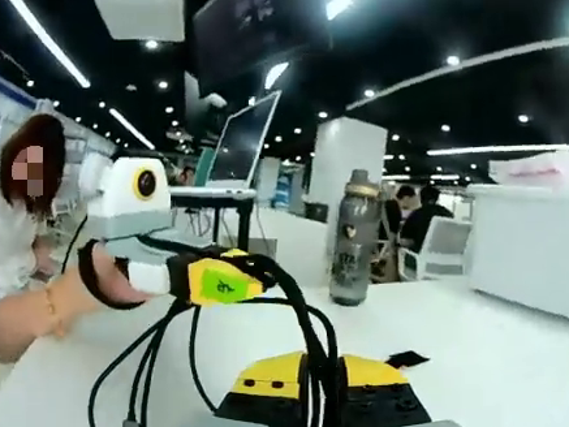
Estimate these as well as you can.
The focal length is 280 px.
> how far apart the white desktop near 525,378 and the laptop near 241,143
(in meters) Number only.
0.767
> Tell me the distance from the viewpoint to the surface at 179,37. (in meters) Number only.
2.476
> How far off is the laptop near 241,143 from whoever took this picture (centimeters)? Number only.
71.9
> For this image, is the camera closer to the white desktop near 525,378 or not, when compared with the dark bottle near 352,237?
yes
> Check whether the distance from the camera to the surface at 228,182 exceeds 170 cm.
no
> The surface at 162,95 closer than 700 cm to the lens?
yes
